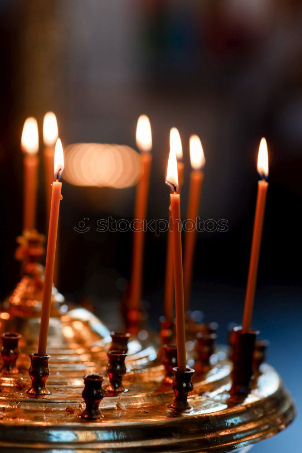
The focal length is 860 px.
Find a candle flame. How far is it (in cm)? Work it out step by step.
Location: (172, 171)
Endpoints: (172, 147), (174, 191)
Size in pixels = sqrt((174 - 172)^2 + (191 - 147)^2) = 44 px
Real size ≈ 3.4 cm
Distance = focal length * real size / size in pixels = 860 * 3.4 / 44 = 66.5 cm
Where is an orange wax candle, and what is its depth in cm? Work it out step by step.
Location: (177, 260)
Endpoints: (171, 148), (182, 369)
Size in pixels = sqrt((182 - 171)^2 + (369 - 148)^2) = 221 px
Real size ≈ 17.0 cm
Distance = focal length * real size / size in pixels = 860 * 17.0 / 221 = 66.2 cm
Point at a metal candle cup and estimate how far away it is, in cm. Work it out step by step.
Location: (242, 359)
Endpoints: (240, 393), (241, 327)
Size in pixels = sqrt((241 - 240)^2 + (393 - 327)^2) = 66 px
Real size ≈ 5.8 cm
Distance = focal length * real size / size in pixels = 860 * 5.8 / 66 = 75.6 cm
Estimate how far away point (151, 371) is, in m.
0.77
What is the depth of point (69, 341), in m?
0.79
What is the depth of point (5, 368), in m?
0.70
